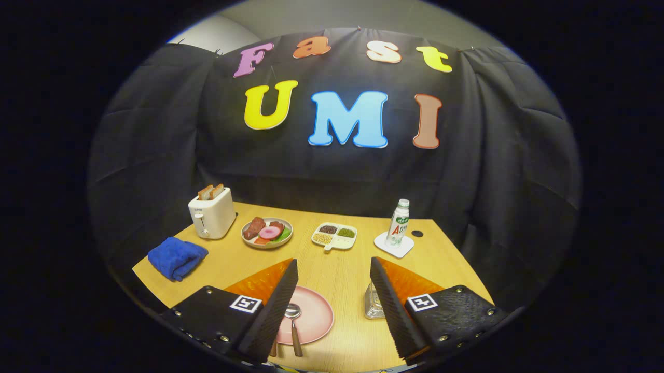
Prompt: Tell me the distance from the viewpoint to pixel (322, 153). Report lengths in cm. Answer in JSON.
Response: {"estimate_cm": 71.9}

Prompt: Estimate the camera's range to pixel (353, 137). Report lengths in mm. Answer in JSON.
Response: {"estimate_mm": 690}

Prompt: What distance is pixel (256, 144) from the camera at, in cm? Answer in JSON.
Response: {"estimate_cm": 72.3}

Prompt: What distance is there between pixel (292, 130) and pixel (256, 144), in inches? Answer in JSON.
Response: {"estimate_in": 8.0}

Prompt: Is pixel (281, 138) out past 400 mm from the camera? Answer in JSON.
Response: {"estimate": true}

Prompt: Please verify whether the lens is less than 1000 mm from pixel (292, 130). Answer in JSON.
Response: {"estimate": true}

